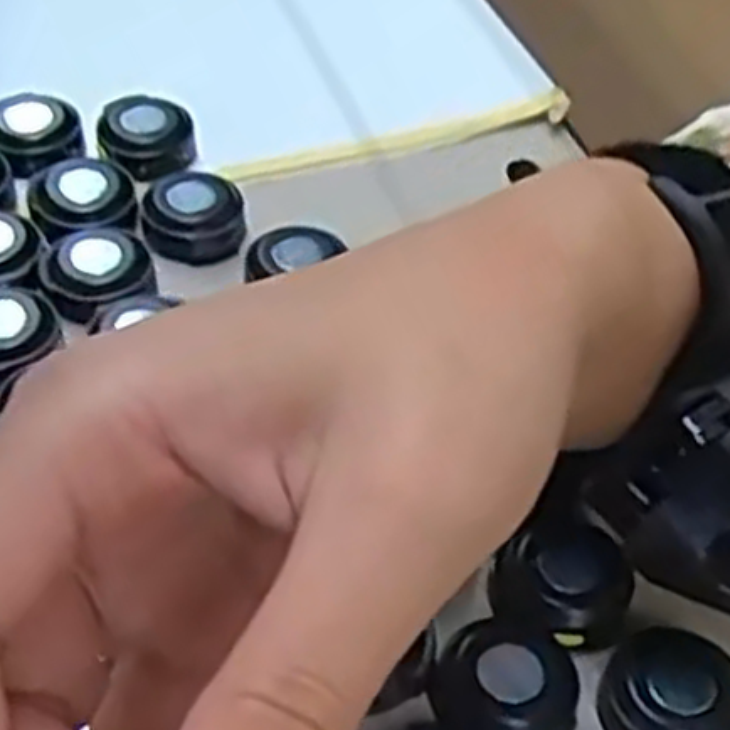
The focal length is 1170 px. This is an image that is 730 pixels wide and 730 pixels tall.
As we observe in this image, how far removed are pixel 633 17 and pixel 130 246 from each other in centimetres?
76.2

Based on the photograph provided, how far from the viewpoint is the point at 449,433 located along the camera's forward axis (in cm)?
15.8

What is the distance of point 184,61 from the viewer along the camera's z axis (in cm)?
56.5

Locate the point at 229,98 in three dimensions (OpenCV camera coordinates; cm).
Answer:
(-6.7, -12.9, 58.9)

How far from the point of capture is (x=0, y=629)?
14.4cm

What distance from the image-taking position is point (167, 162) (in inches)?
14.19

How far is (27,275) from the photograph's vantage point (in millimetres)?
321

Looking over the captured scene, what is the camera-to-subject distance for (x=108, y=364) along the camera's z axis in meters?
0.16

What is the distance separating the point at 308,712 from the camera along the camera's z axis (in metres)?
0.14

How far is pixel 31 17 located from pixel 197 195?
20.7 cm

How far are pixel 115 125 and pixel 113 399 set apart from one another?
0.724 ft

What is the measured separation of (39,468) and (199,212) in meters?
0.19

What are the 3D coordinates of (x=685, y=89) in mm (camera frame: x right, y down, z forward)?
(261, -222, 1010)

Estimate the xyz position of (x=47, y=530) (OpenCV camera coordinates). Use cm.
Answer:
(-4.2, 2.2, 15.1)

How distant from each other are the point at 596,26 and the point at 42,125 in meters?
0.71

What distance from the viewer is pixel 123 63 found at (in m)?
0.55

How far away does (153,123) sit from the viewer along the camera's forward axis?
363mm

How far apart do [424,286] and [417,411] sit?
2.7 centimetres
